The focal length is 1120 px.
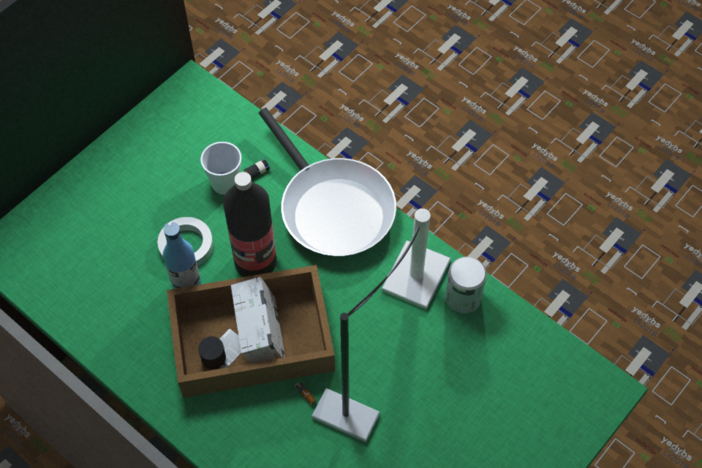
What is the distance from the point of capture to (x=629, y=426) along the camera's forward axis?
2.851 meters

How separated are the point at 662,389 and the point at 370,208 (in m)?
1.037

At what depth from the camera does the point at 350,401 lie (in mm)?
2145

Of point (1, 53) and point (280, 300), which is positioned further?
point (280, 300)

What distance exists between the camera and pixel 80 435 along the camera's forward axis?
221.7 cm

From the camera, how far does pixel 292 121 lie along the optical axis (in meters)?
3.341

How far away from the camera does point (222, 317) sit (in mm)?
2248

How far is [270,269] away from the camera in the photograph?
2288mm

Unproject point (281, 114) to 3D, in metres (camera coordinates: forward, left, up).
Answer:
(3.353, 0.210, 0.359)

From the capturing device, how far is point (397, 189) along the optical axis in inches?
126.68

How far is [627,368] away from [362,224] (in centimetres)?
98.1

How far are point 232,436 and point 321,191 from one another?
57.4 centimetres

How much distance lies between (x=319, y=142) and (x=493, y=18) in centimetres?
72.7

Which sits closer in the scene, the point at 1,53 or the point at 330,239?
the point at 1,53

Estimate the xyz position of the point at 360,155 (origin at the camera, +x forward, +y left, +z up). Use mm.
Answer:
(3277, -29, 231)

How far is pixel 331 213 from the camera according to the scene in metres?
2.372

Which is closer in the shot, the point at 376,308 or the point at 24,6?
the point at 24,6
